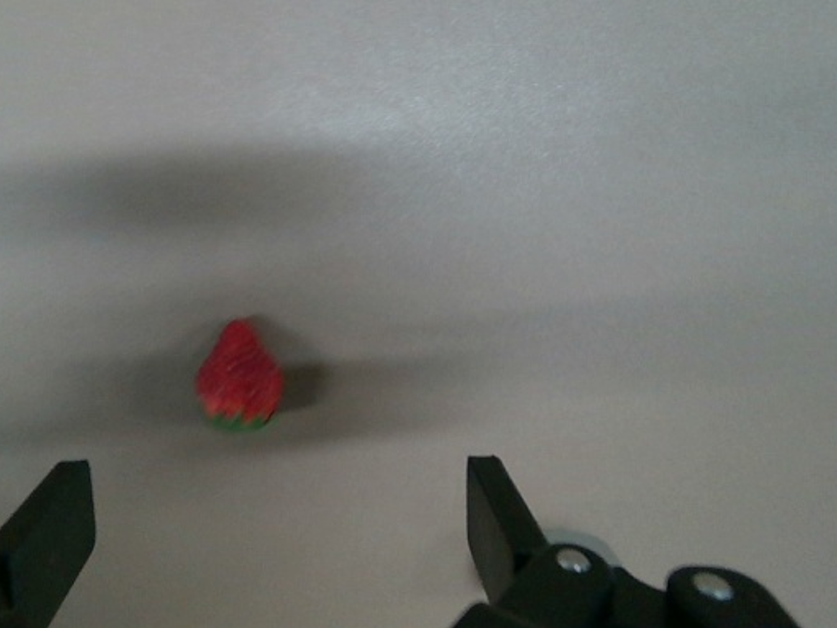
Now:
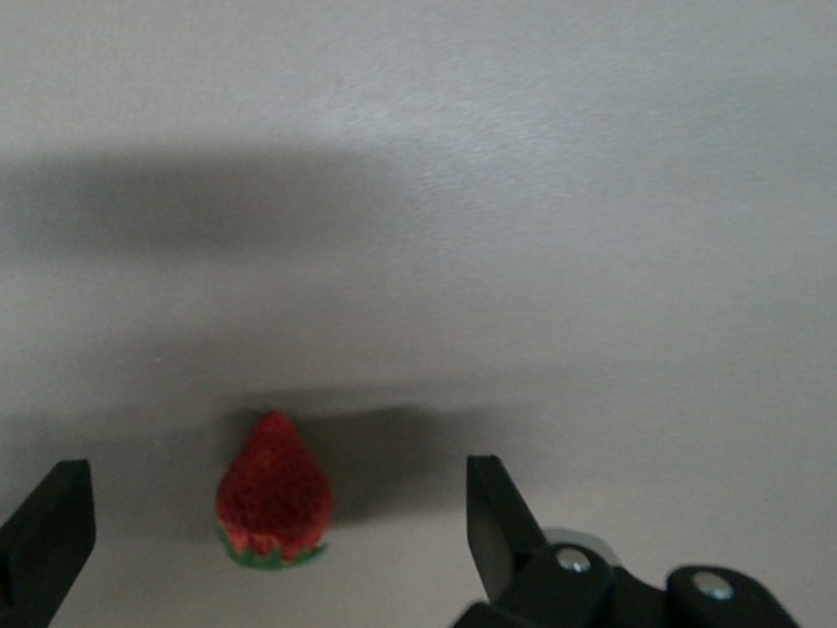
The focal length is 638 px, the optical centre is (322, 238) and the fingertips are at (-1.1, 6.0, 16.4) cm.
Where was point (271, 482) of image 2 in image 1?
[236, 366]
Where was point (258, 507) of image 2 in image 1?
[226, 384]
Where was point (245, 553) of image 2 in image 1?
[214, 416]
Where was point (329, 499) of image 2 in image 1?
[282, 377]
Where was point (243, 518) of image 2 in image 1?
[214, 392]
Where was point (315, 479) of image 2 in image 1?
[272, 363]
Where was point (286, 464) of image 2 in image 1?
[247, 354]
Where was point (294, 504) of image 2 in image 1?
[254, 381]
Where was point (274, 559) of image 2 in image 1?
[237, 421]
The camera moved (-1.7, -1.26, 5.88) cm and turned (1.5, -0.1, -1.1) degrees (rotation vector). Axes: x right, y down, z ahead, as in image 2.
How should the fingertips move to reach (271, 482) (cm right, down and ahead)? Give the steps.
Match in image 1: (236, 366)
Lens distortion: small
Corrected for the turn = (236, 366) rotated by (-1.5, 0.1, 1.1) degrees = (234, 382)
Parallax in y = 382 - 482 = -100 px
Pixels from centre = 382 - 238 = 144 px
Depth = (focal length · move down - pixels from centre · move ahead) / parallax = (638 · (-1.26) - 144 · 5.88) / (-100) = (-803.88 - 846.72) / (-100) = -1650.6 / (-100) = 16.5 cm
Right of the camera = (x - centre x) · depth / focal length = (271 - 322) · 16.5 / 638 = -1.3 cm
Down from the camera = (y - centre y) · depth / focal length = (482 - 238) · 16.5 / 638 = 6.3 cm
Offset = (right, down, depth) - fingertips = (-1.3, 6.3, 16.5) - (-1.1, 6.0, 16.4) = (-0.2, 0.3, 0.1) cm
If I closed now, would that point be between the fingertips? yes
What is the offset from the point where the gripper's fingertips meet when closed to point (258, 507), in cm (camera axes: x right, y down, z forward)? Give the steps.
Match in image 1: (226, 384)
Lens distortion: small
Corrected for the turn = (226, 384) rotated by (-1.5, 0.1, 1.1) degrees = (224, 400)
Parallax in y = 400 - 507 = -107 px
Pixels from centre = 400 - 238 = 162 px
Depth = (focal length · move down - pixels from centre · move ahead) / parallax = (638 · (-1.26) - 162 · 5.88) / (-107) = (-803.88 - 952.56) / (-107) = -1756.44 / (-107) = 16.4 cm
Right of the camera = (x - centre x) · depth / focal length = (258 - 322) · 16.4 / 638 = -1.6 cm
Down from the camera = (y - centre y) · depth / focal length = (507 - 238) · 16.4 / 638 = 6.9 cm
Offset = (right, down, depth) - fingertips = (-1.6, 6.9, 16.4) - (-1.1, 6.0, 16.4) = (-0.5, 0.9, 0.0) cm
If I closed now, would that point be between the fingertips? yes
